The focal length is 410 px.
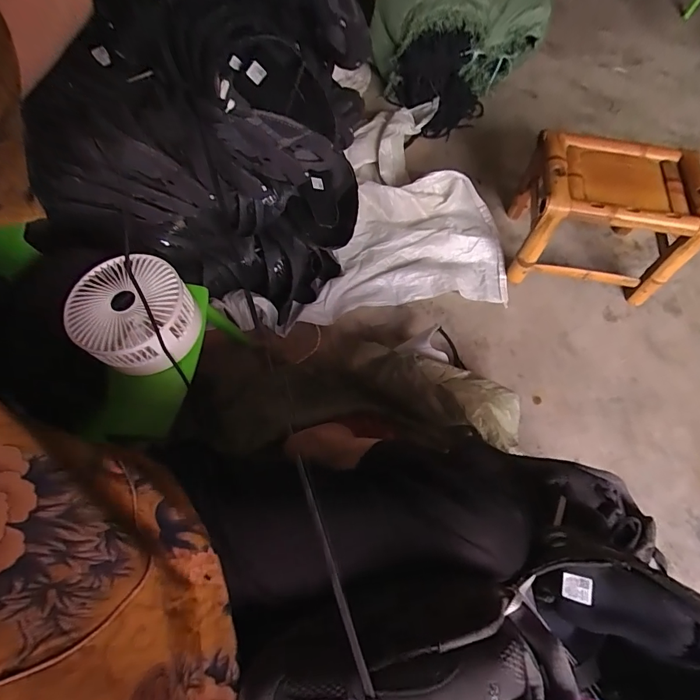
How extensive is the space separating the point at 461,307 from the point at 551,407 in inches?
12.37

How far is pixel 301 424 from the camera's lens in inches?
31.13

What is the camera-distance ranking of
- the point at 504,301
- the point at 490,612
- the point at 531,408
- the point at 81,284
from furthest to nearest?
the point at 504,301 → the point at 531,408 → the point at 81,284 → the point at 490,612

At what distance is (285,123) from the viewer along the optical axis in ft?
2.393

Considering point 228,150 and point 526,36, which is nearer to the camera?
point 228,150

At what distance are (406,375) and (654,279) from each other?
2.257 feet

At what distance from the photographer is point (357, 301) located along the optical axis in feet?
3.298

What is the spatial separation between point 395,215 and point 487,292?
0.339m

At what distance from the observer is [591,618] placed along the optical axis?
1.361 feet

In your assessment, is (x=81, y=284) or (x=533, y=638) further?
(x=81, y=284)

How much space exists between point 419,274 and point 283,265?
34.4 cm

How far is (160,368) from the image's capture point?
1.979ft

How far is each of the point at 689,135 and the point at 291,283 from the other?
5.279 ft

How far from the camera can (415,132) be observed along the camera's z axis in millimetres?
1355

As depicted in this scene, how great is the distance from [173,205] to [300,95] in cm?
30.2

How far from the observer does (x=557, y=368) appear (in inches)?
37.46

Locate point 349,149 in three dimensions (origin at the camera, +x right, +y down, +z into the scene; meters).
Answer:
(-0.003, -0.607, 1.229)

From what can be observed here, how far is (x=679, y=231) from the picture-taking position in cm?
86.7

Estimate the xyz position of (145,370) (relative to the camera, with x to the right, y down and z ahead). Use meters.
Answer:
(-0.299, 0.030, 0.595)

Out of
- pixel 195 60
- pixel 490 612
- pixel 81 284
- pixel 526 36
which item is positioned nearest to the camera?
pixel 490 612

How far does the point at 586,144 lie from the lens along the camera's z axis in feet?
3.307

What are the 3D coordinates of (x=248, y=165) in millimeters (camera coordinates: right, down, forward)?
(-183, -334, 736)

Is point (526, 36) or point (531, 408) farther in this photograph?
point (526, 36)
